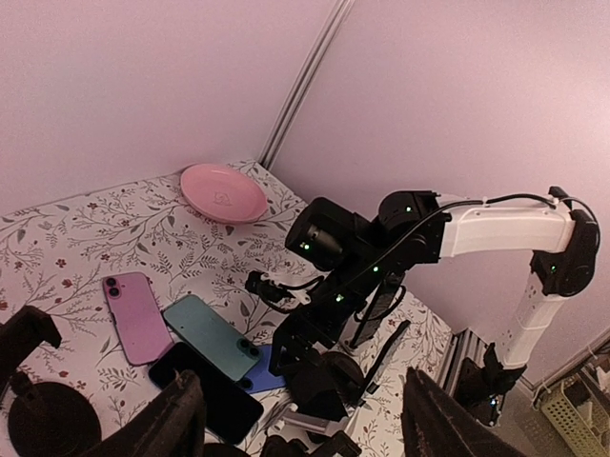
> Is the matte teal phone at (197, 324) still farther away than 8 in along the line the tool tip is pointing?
Yes
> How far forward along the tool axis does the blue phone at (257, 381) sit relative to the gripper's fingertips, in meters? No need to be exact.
0.21 m.
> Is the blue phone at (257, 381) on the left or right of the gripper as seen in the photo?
left
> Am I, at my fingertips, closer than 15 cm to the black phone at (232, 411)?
No
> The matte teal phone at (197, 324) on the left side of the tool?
Yes
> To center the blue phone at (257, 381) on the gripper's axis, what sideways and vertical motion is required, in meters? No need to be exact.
Left: 0.06 m and down: 0.28 m.
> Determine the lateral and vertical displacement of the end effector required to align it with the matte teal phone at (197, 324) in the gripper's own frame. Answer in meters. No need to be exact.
Left: 0.15 m and down: 0.23 m.
